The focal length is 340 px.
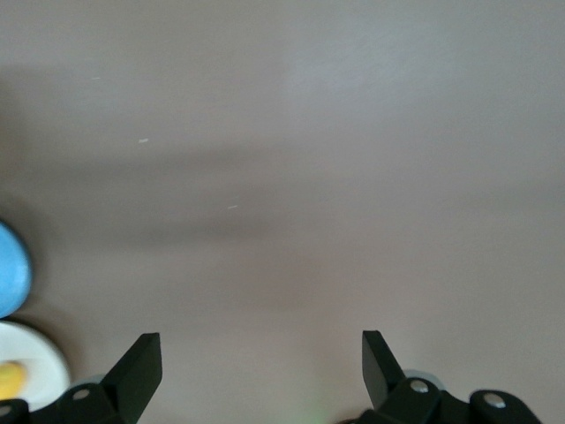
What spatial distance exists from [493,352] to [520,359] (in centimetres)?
4.9

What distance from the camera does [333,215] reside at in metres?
0.518

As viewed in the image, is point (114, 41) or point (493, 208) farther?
point (493, 208)

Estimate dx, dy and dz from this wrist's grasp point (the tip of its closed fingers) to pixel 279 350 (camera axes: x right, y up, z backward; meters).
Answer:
(0.001, -0.178, -0.430)

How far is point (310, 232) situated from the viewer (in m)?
0.527

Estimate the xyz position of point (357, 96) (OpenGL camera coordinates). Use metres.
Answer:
(0.099, 0.159, -0.466)

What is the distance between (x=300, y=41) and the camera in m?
0.448

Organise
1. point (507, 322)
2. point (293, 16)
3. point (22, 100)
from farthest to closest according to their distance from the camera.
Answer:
point (507, 322), point (22, 100), point (293, 16)

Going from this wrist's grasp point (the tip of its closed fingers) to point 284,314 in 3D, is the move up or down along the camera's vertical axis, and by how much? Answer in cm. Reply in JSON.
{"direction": "down", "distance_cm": 11.0}

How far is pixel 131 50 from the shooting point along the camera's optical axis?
460 millimetres

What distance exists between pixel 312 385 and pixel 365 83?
51.3cm

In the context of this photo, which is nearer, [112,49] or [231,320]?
[112,49]

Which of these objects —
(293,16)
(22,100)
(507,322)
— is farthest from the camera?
(507,322)

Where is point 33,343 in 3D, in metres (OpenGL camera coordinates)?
(-0.430, -0.222, -0.580)

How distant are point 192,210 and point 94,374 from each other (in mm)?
379

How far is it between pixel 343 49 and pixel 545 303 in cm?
51.0

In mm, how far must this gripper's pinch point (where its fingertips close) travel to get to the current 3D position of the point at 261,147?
363

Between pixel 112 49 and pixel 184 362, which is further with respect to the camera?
pixel 184 362

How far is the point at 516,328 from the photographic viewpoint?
56.4 cm

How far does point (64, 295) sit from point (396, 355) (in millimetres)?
580

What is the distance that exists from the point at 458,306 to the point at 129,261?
1.782 feet

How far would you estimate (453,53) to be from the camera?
445mm

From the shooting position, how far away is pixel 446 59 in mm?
448

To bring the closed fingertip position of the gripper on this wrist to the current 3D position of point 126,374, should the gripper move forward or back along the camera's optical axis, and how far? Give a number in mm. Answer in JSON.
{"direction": "back", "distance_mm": 48}

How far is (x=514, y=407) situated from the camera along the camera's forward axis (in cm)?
9.2

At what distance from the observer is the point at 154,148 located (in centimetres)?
49.8

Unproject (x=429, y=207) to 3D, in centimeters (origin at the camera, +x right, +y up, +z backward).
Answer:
(21.6, 0.9, -50.8)
